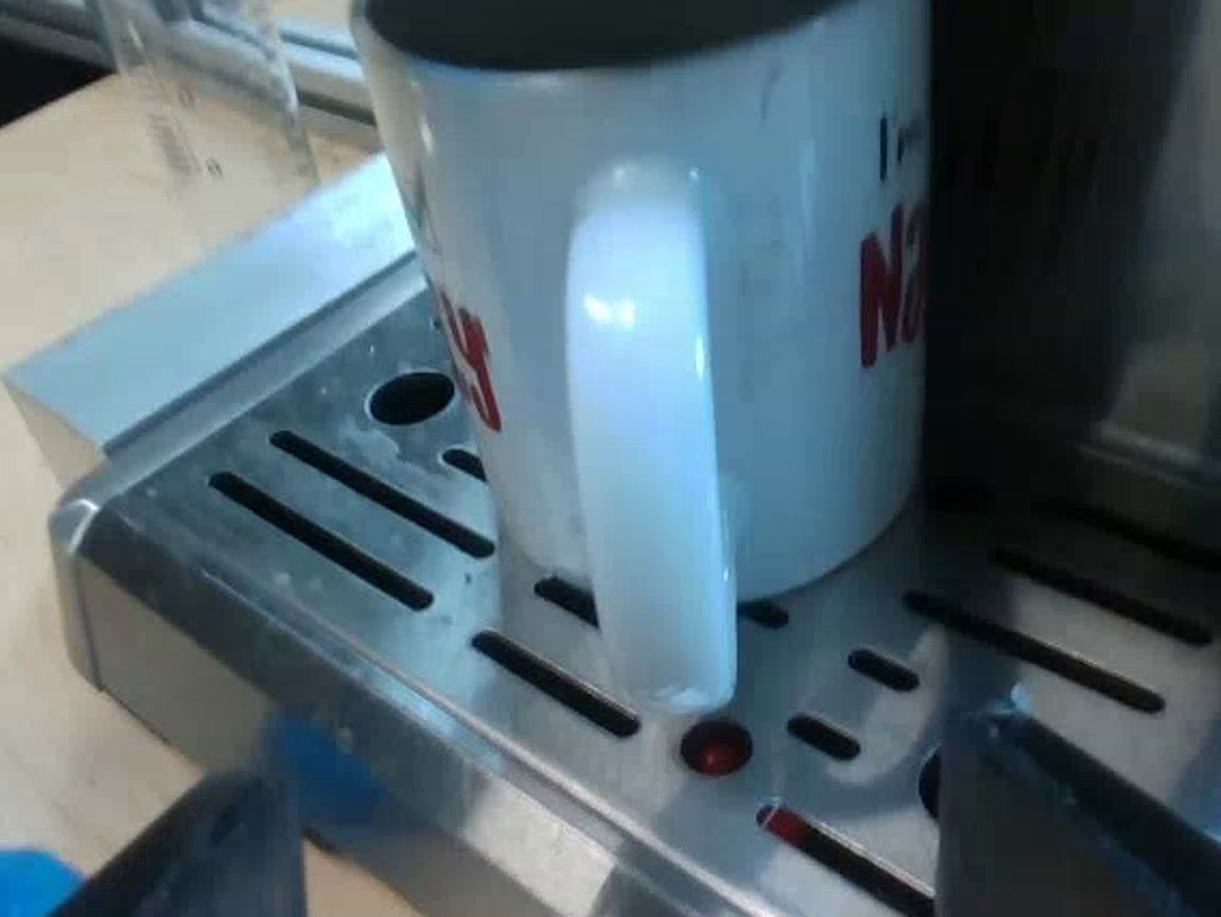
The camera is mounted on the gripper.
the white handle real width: 1.6 centimetres
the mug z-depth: 15.2 centimetres
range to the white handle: 14.6 centimetres
